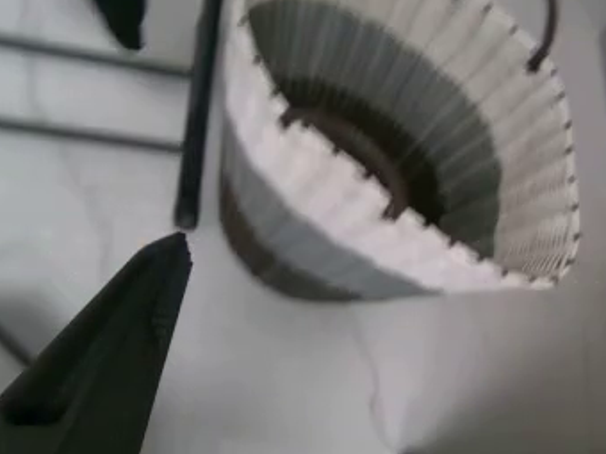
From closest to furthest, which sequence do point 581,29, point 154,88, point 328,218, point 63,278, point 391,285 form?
point 328,218 → point 391,285 → point 63,278 → point 154,88 → point 581,29

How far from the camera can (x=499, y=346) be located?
3.419ft

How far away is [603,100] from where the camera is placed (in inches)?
52.05

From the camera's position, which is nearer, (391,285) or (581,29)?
(391,285)

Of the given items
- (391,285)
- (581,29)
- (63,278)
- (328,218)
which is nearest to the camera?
(328,218)

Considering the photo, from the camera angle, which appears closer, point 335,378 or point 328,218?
point 328,218

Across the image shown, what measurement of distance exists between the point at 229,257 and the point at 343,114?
11.90 inches

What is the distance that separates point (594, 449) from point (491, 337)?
303 millimetres

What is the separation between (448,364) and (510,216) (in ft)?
1.230

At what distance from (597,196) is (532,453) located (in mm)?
583

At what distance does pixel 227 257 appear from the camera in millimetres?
969

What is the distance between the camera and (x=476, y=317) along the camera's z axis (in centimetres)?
104.8

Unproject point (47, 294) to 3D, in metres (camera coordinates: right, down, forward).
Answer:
(-0.378, 0.103, 0.894)

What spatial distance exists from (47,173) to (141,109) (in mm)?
186

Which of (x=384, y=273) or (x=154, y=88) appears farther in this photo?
(x=154, y=88)

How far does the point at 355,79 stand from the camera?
0.916 metres

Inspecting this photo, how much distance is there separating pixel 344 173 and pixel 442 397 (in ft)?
1.950

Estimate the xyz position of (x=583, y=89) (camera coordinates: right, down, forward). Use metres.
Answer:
(0.660, -0.323, 1.316)

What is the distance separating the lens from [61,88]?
100.1 cm

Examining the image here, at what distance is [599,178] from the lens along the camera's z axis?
48.94 inches

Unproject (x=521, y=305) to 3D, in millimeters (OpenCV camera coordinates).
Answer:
(426, 153, 1083)

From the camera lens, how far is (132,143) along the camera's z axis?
100.0 cm

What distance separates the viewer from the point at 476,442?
0.978 m
